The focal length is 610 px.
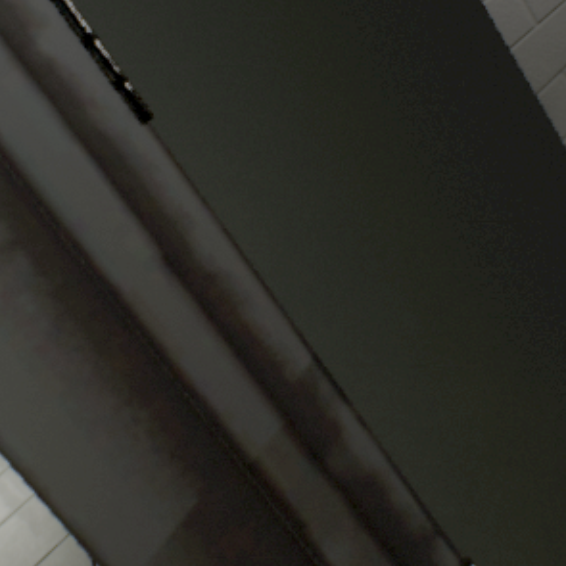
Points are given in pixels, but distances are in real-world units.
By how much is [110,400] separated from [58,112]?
9.6 inches

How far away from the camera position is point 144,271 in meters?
0.52

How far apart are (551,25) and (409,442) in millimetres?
1618

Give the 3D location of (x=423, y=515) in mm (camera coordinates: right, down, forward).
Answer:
(146, 231, 699)

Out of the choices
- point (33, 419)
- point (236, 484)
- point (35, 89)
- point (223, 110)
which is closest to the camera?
point (35, 89)

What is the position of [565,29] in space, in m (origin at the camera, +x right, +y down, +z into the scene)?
(0.90, -0.80, 1.81)

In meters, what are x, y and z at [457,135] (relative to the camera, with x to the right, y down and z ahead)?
(0.19, -0.16, 0.64)

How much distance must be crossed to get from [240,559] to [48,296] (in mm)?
295

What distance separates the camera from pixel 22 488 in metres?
2.72

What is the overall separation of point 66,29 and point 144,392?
0.32 meters

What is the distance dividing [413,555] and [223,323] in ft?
1.06

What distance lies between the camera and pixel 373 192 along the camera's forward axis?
0.63 meters

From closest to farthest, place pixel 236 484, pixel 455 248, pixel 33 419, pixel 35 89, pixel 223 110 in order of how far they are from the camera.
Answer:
pixel 35 89, pixel 33 419, pixel 223 110, pixel 236 484, pixel 455 248

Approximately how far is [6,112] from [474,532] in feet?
2.12

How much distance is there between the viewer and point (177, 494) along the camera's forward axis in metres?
0.59

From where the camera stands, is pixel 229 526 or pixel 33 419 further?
pixel 229 526

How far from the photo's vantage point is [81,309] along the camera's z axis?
53 centimetres

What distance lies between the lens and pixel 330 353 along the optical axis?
651 millimetres

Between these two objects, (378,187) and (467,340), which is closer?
(378,187)

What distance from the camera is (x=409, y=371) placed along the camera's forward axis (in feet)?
2.23

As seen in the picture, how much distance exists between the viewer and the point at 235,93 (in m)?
0.57

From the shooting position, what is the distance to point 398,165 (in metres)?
0.63

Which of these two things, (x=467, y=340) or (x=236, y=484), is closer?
(x=236, y=484)
